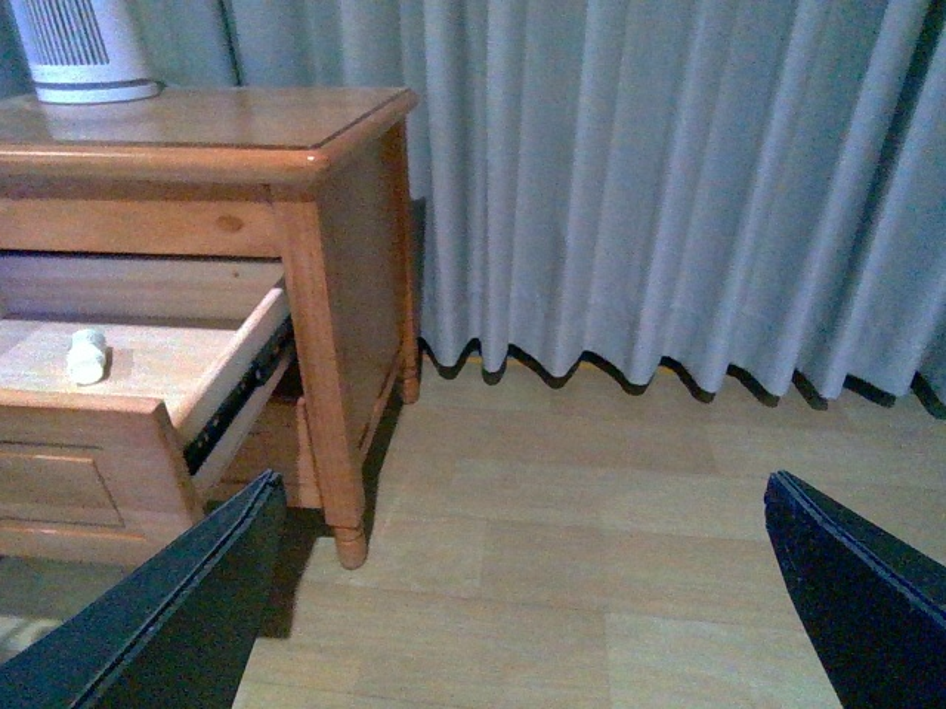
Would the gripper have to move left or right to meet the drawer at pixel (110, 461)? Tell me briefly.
left
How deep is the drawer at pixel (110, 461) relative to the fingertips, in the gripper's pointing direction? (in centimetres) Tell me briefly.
18.6 centimetres more.
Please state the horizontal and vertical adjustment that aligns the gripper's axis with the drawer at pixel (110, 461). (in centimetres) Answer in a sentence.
Shift 21.8 centimetres to the left and 14.9 centimetres down.
